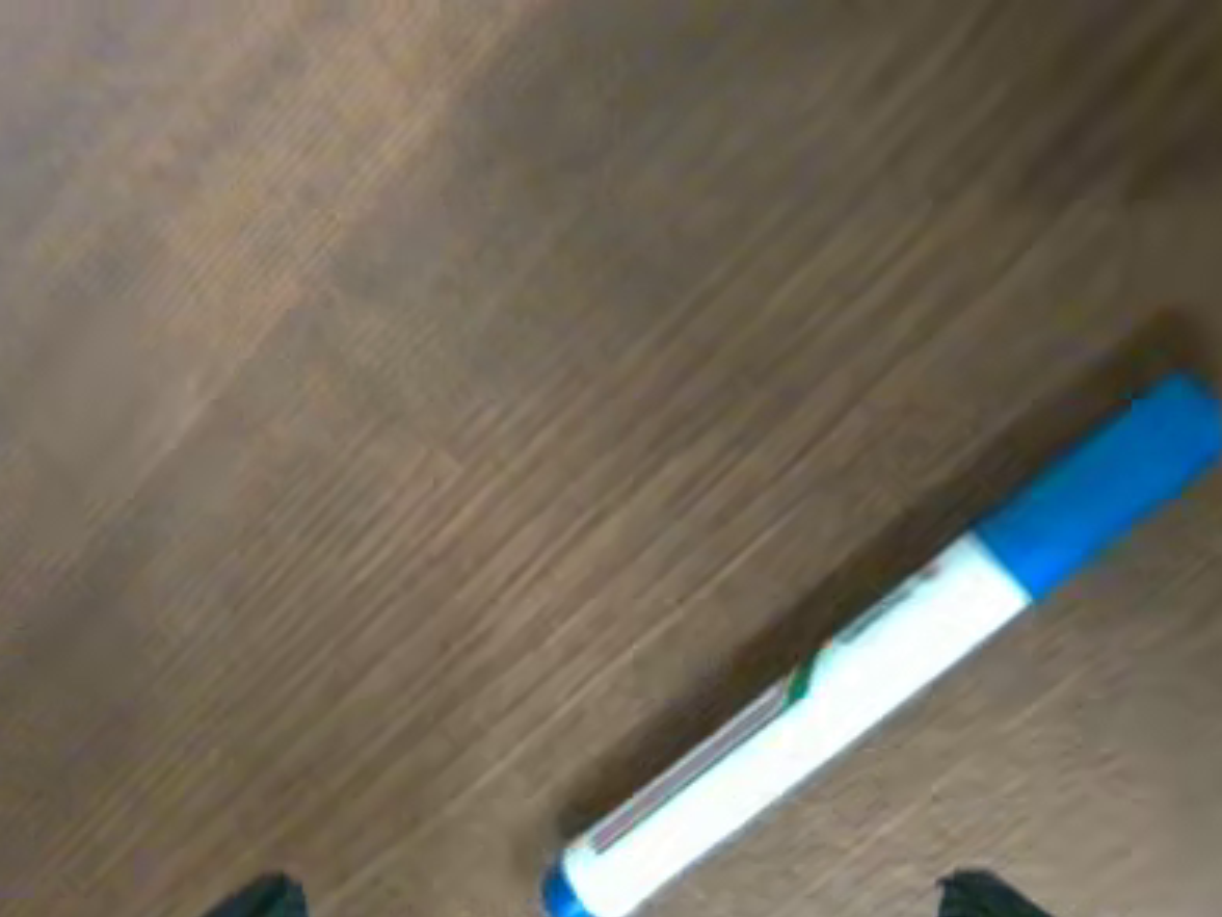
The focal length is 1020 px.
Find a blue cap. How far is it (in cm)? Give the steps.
Location: (1148, 453)
Edges: (1004, 566), (1215, 400)
Apparent span = √((1215 − 1004)² + (566 − 400)²) = 268 px
True span ≈ 3.9 cm
Depth = focal length × true span / apparent span = 1020 × 3.9 / 268 = 14.8 cm
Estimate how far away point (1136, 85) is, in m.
0.163
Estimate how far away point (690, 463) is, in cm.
19.0
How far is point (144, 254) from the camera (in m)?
0.228
